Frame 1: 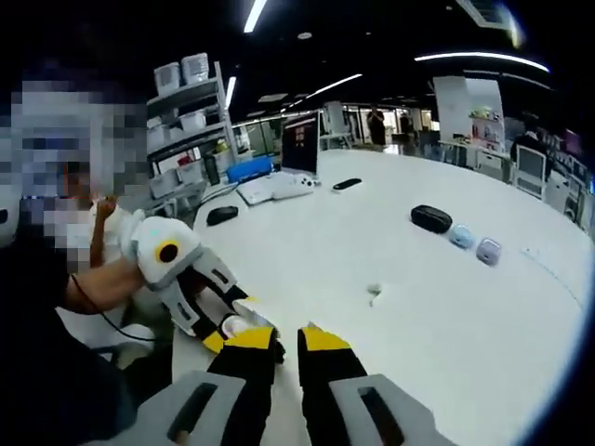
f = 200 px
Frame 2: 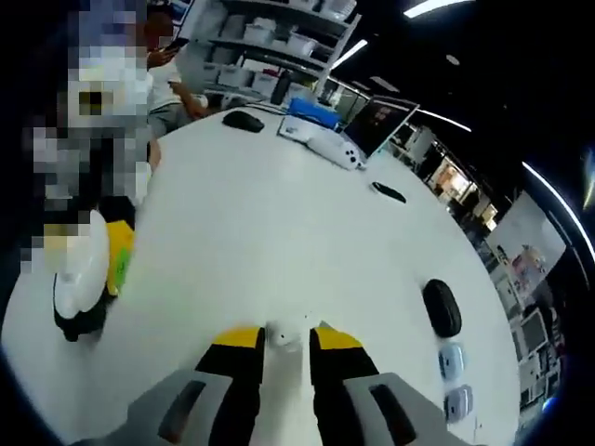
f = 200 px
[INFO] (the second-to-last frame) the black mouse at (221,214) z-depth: 21 inches.
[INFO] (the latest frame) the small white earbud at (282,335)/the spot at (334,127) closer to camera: The small white earbud at (282,335).
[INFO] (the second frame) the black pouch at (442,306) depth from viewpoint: 7 inches.
